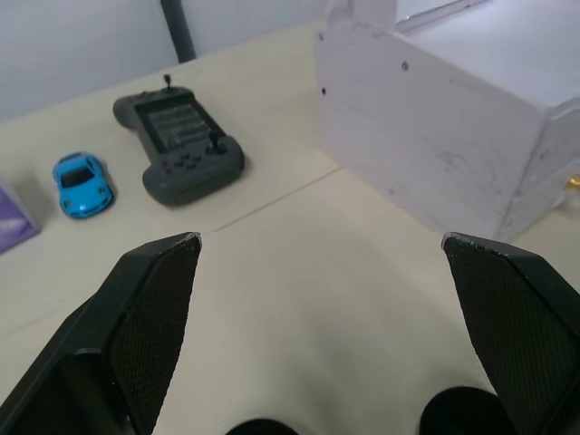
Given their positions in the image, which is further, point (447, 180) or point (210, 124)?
point (210, 124)

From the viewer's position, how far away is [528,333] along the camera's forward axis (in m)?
0.07

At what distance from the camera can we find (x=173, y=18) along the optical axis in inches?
26.06

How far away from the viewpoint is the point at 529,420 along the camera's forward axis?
6.6cm

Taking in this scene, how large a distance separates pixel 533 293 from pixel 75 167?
390mm

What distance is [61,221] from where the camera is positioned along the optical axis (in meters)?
0.34

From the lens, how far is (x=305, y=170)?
0.35 metres

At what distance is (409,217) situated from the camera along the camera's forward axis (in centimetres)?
29.0

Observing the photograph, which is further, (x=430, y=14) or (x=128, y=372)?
(x=430, y=14)

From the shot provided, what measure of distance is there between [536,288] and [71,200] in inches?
14.45

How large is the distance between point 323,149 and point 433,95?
15.4 centimetres

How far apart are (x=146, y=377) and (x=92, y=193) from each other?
1.044 feet

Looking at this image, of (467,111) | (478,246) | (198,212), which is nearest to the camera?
(478,246)

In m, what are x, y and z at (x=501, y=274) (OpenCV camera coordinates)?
(0.045, 0.013, 0.075)

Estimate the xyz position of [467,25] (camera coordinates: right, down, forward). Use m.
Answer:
(0.121, -0.129, 0.242)

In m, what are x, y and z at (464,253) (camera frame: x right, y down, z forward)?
(0.045, 0.010, 0.091)

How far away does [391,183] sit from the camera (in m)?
0.29

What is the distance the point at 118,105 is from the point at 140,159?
87 millimetres

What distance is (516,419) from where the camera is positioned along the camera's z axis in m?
0.07

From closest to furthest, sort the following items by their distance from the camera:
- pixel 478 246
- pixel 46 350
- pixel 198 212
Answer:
1. pixel 46 350
2. pixel 478 246
3. pixel 198 212

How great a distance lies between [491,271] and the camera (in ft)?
0.26

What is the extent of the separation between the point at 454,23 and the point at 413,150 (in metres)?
0.09
